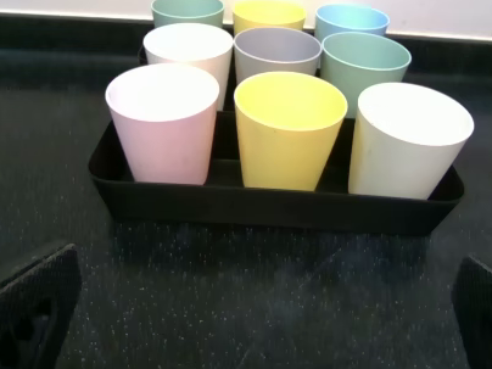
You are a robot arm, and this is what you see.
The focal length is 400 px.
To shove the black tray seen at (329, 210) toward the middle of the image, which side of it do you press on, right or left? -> right
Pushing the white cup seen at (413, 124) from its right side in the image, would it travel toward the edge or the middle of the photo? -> the middle
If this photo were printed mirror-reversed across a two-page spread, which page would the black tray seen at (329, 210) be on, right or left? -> left
